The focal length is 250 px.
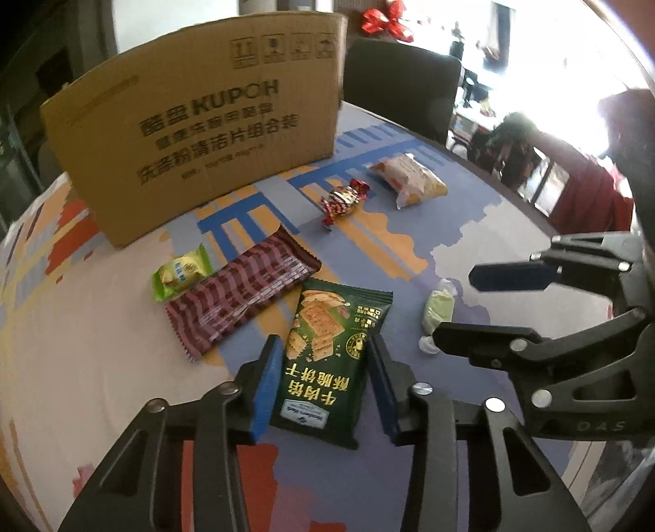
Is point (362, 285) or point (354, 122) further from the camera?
point (354, 122)

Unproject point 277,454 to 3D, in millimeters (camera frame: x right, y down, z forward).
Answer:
(-23, 85, 99)

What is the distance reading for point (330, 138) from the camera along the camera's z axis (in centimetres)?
21.4

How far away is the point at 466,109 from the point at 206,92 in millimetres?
2293

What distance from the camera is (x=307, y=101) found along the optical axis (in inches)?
6.58

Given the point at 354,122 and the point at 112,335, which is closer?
the point at 112,335

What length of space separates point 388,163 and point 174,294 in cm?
19.2

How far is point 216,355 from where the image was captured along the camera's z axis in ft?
0.41

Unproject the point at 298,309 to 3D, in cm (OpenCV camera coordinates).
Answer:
(-1.4, 1.6, 13.3)

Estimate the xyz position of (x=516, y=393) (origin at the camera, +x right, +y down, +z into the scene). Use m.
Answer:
(0.069, 0.041, 0.064)

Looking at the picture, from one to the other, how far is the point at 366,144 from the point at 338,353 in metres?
0.24

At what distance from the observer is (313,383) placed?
0.359ft

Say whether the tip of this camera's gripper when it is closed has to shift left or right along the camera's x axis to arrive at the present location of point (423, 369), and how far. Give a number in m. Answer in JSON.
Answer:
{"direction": "right", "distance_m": 0.054}

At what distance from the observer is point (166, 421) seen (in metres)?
0.06

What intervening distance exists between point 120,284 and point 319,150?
0.692 ft

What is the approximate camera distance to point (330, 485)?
0.09 m

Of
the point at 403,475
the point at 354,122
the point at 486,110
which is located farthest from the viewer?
the point at 486,110

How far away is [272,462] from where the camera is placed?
0.316 feet

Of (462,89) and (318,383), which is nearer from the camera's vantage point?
(318,383)

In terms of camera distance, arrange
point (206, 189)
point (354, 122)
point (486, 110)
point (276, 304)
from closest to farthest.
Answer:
1. point (276, 304)
2. point (206, 189)
3. point (354, 122)
4. point (486, 110)

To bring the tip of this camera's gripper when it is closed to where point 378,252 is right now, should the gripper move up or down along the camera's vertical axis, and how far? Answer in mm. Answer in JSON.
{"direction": "up", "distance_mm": 52}

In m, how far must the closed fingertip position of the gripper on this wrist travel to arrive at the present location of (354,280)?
0.05

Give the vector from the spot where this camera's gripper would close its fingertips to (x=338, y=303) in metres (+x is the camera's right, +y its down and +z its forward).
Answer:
(0.008, -0.021, 0.003)

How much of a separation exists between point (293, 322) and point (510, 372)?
0.11 m

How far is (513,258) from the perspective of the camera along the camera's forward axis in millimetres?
171

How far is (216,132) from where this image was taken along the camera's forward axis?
14.9 cm

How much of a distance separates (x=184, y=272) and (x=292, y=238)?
73mm
